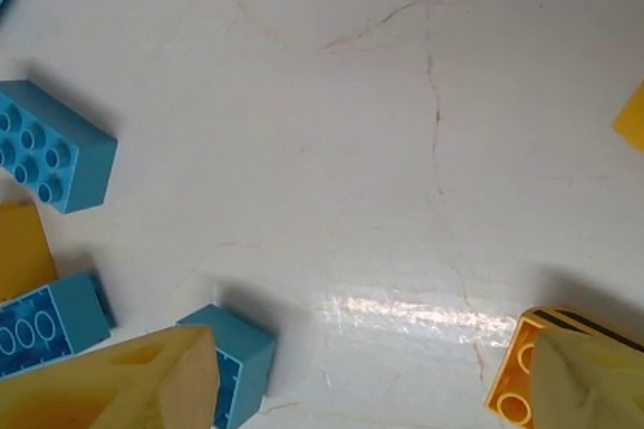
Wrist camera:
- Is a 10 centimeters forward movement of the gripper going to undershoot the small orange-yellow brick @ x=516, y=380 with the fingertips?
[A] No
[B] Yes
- [A]
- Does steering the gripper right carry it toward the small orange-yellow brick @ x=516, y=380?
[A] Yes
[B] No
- [A]
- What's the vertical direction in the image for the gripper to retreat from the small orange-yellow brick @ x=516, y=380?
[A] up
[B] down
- [A]
